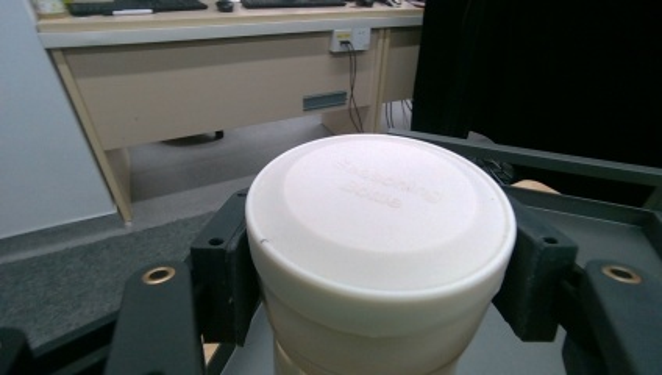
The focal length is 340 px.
the spot at pixel (331, 42) z-depth	1.38 metres
depth to the spot at pixel (511, 150)	0.28 metres
direct distance the spot at pixel (85, 241)–the spot at pixel (64, 33)	0.78 metres
camera depth of the spot at pixel (64, 33)	1.04 metres
depth order the spot at pixel (60, 161) vs the spot at pixel (205, 185) - farther	the spot at pixel (205, 185)
Distance (the spot at pixel (205, 185), the spot at pixel (331, 42))	0.92 metres
camera proximity the spot at pixel (85, 241) vs the spot at pixel (150, 35)	the spot at pixel (150, 35)
